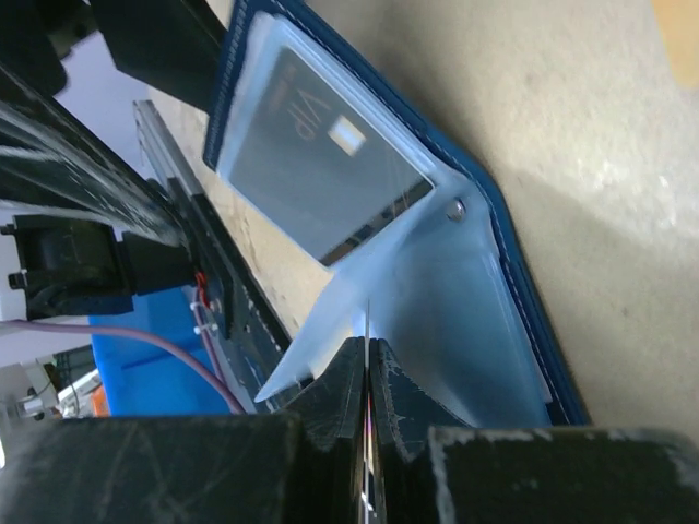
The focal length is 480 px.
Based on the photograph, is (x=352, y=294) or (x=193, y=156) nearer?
(x=352, y=294)

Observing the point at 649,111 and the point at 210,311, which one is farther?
the point at 210,311

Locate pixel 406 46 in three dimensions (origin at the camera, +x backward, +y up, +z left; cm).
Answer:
(-14.3, 6.5, -1.7)

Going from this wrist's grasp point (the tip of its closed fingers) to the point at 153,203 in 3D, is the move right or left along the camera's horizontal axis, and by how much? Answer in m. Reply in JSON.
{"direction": "left", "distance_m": 0.062}

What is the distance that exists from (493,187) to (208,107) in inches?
4.24

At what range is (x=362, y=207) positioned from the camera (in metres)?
0.14

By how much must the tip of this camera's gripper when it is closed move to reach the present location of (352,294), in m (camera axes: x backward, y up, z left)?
(-0.024, 0.017, 0.005)

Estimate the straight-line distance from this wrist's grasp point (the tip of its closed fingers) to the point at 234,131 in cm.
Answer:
8.4

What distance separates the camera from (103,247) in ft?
1.36

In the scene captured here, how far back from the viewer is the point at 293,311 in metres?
0.29

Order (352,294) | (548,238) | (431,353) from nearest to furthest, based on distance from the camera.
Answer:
(548,238)
(431,353)
(352,294)

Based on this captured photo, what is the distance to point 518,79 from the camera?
0.360 ft

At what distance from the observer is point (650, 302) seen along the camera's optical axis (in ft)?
0.30

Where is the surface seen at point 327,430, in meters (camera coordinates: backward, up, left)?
(-0.075, -0.027, 0.003)

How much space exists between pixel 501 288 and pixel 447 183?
3.0cm

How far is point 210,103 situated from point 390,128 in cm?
7.0

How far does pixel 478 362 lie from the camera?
0.423 feet

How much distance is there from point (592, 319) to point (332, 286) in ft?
0.30

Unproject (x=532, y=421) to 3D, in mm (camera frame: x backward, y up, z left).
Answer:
(-118, -41, -47)

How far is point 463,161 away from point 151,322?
532mm

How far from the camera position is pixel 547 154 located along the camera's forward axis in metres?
0.11

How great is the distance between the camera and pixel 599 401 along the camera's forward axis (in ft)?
0.36

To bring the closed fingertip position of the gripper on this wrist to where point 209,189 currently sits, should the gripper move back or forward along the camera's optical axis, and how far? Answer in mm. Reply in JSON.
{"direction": "forward", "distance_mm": 270}

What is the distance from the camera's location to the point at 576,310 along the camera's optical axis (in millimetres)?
109

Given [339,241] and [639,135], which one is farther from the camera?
[339,241]

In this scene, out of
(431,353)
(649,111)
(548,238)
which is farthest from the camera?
(431,353)

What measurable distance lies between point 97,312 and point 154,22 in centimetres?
33.3
